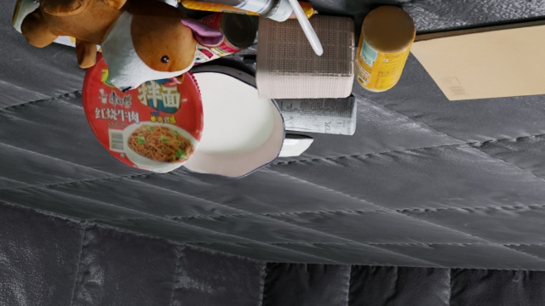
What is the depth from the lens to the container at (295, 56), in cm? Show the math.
Edge pixels: (256, 56), (354, 56)
Physical size parallel to the image plane ≈ 11.7 cm
Size in pixels = 354 − 256 = 98 px
Focal length ≈ 780 px
Depth = focal length × physical size ÷ size in pixels = 780 × 11.7 ÷ 98 = 93.1 cm
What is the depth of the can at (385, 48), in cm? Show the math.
Edge pixels: (393, 5), (377, 92)
Physical size parallel to the image plane ≈ 10.3 cm
Size in pixels = √((393 − 377)² + (92 − 5)²) = 88 px
Depth = focal length × physical size ÷ size in pixels = 780 × 10.3 ÷ 88 = 91.3 cm
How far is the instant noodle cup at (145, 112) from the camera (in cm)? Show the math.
Edge pixels: (83, 110), (203, 110)
Physical size parallel to the image plane ≈ 16.8 cm
Size in pixels = 203 − 83 = 120 px
Depth = focal length × physical size ÷ size in pixels = 780 × 16.8 ÷ 120 = 109.2 cm
